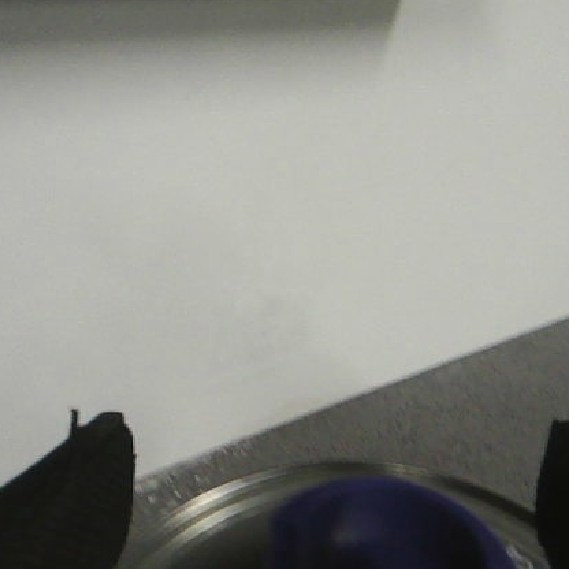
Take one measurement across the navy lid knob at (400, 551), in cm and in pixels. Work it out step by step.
Actual size ≈ 5.6 cm
Edges: (268, 551), (506, 551)
Size in pixels = 506 − 268 = 238 px
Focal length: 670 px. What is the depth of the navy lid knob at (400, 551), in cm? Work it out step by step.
Distance from the camera = focal length × actual size / size in pixels = 670 × 5.6 / 238 = 15.8 cm
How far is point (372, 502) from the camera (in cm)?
16.7
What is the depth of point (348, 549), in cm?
16.2
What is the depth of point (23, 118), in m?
0.317
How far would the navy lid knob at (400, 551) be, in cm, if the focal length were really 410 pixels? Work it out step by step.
Distance from the camera = focal length × actual size / size in pixels = 410 × 5.6 / 238 = 9.6 cm
